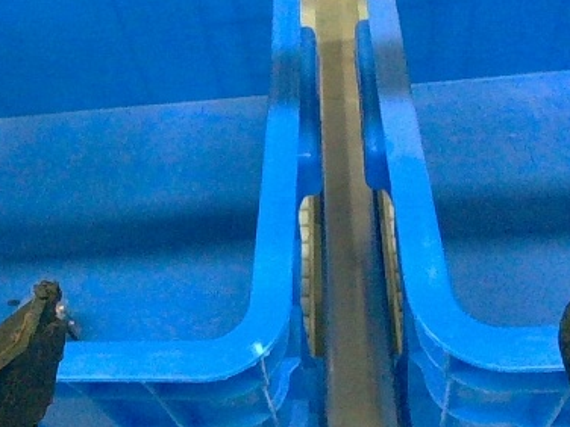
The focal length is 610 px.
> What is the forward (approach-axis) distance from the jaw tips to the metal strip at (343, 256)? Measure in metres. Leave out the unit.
0.247
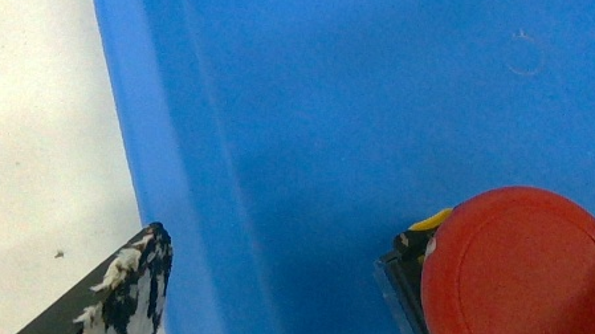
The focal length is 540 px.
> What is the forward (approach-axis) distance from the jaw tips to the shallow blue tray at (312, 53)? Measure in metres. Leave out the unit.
0.098
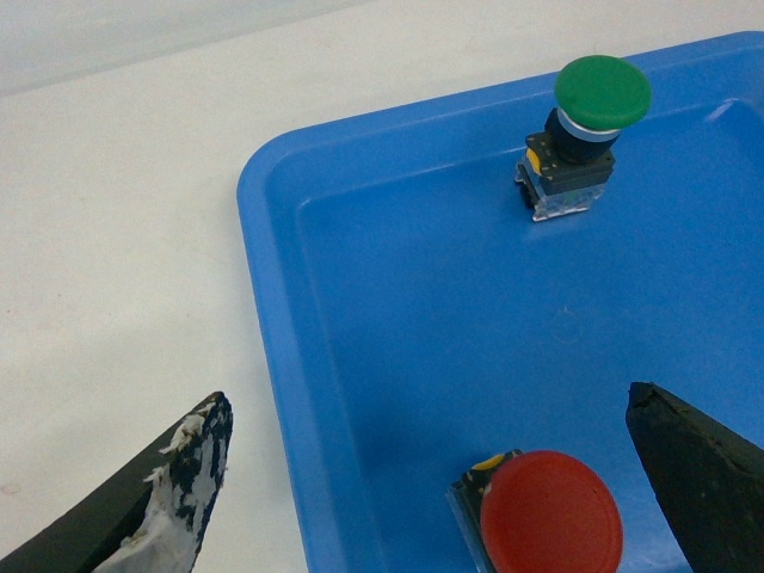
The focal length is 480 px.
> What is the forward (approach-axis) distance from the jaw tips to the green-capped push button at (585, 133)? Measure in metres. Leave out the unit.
0.127
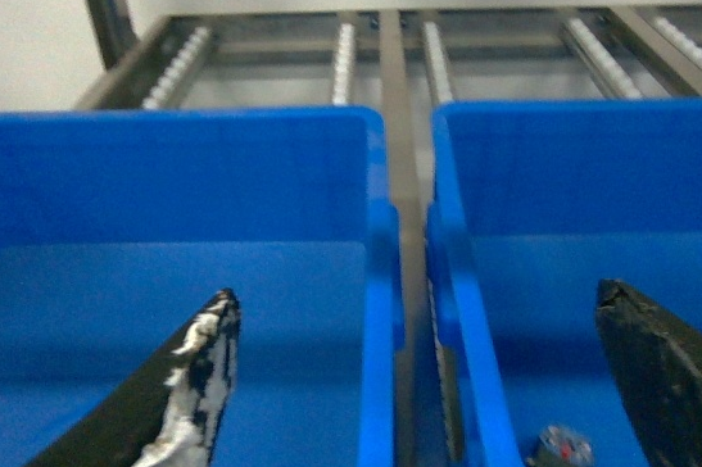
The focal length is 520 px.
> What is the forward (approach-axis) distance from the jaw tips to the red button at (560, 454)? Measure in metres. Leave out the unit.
0.138
